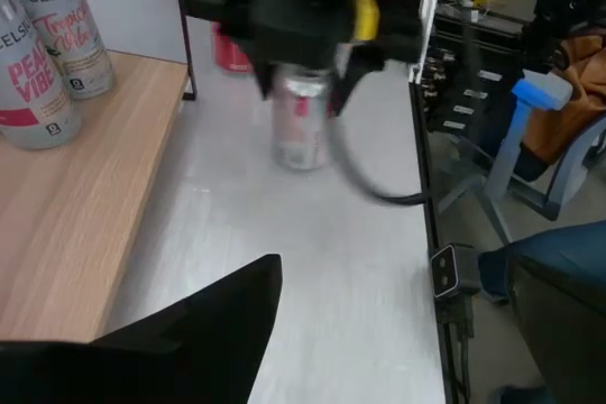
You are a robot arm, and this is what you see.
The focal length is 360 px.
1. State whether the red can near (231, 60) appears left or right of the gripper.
Left
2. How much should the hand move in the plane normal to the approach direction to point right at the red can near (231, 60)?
6.5 in to the left, then 2.9 in up
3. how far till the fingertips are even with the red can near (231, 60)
14.9 in
